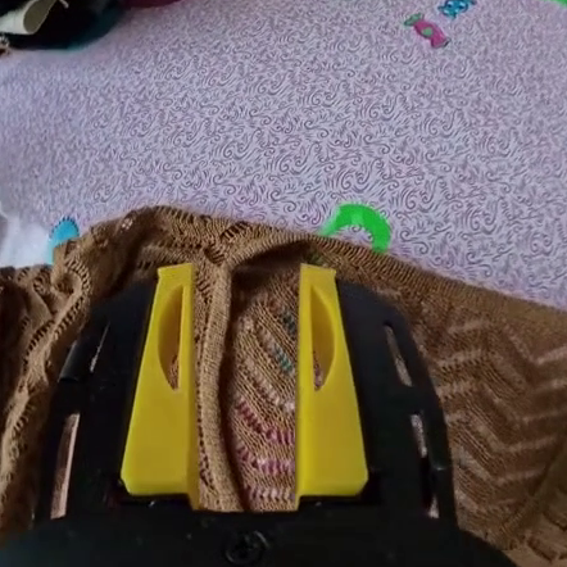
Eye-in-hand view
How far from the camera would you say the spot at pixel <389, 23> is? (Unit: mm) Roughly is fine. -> 236 mm
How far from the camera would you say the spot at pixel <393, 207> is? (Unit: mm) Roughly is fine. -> 202 mm
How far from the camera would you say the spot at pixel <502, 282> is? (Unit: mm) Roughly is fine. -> 184 mm
